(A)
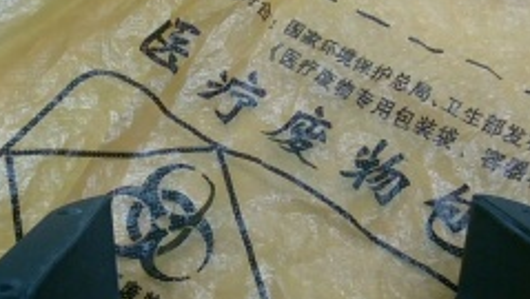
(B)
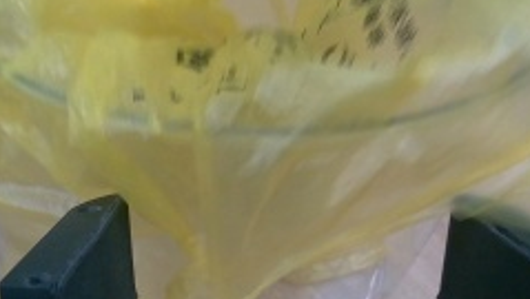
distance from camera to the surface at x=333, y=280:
23.6 centimeters.
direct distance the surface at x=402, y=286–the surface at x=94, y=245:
19.3 centimeters.
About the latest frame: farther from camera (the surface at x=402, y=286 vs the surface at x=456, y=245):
The surface at x=402, y=286.
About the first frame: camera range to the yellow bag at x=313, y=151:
12.1 centimeters.
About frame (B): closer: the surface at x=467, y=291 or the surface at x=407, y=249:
The surface at x=467, y=291.
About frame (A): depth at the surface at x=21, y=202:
10.7 centimeters.
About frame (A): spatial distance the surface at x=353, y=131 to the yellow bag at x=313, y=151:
1.2 centimeters.
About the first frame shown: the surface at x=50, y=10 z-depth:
14.2 centimeters.
